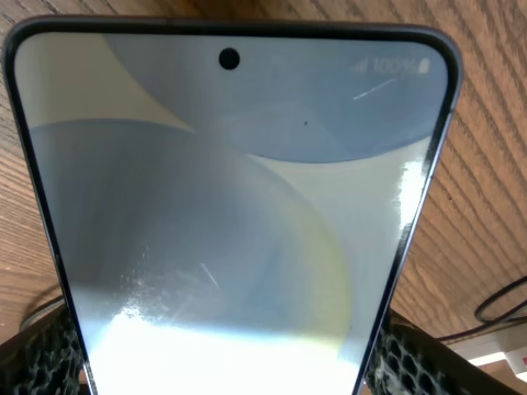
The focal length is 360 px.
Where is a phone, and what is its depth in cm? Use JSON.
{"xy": [233, 142], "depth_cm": 6.2}
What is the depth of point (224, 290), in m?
0.078
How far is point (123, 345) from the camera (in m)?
0.089
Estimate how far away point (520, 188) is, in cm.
19.4
